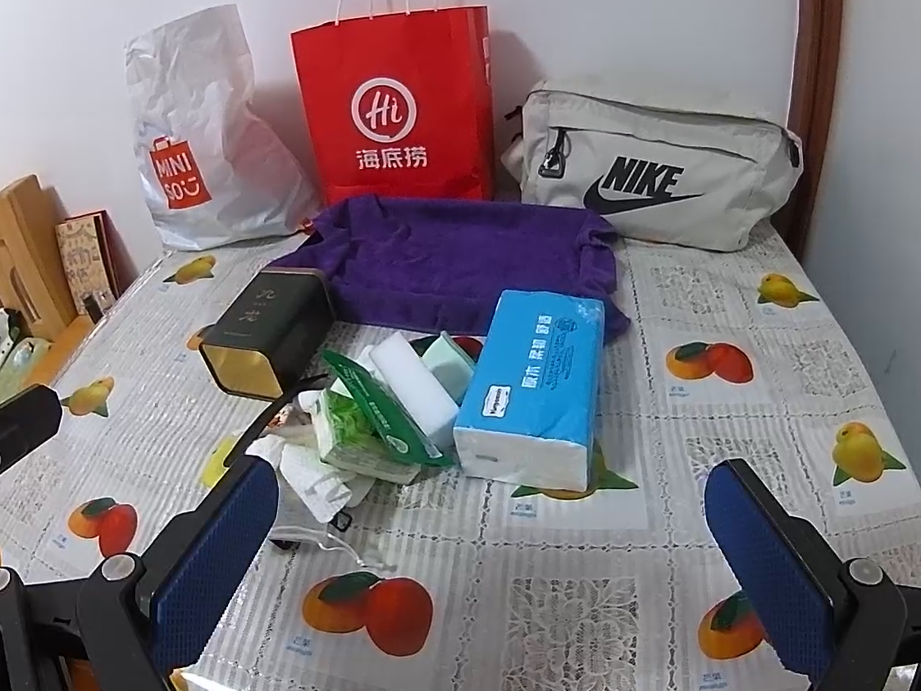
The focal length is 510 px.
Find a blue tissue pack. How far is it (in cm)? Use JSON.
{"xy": [534, 385], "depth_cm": 34.0}
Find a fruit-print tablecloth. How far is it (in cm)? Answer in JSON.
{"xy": [723, 447], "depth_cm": 35.2}
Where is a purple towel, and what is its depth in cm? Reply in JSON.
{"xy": [457, 258], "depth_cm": 58.2}
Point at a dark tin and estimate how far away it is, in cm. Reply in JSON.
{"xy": [272, 331], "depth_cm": 39.6}
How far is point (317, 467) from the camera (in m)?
0.30
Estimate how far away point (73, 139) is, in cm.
70.6
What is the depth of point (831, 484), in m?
0.31
